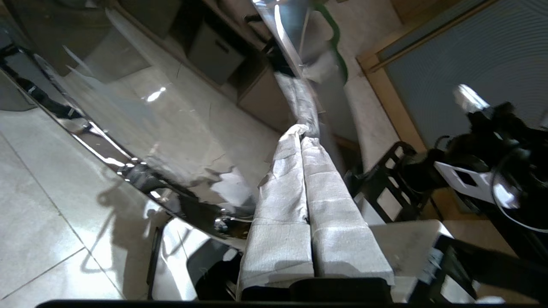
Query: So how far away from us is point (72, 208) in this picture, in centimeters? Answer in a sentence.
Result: Seen from the camera, point (72, 208) lies at a depth of 75.5 cm.
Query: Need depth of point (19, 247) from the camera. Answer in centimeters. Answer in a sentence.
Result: Point (19, 247) appears at a camera distance of 68.6 cm.
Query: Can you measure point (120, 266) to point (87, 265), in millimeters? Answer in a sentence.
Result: A straight line from point (120, 266) to point (87, 265) would be 79 mm long.
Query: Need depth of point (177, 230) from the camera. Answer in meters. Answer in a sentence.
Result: Looking through the camera, point (177, 230) is about 0.638 m away.
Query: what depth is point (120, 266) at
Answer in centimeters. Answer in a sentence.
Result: Point (120, 266) is at a depth of 77.3 cm.
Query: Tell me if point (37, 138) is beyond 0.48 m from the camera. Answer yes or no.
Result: Yes
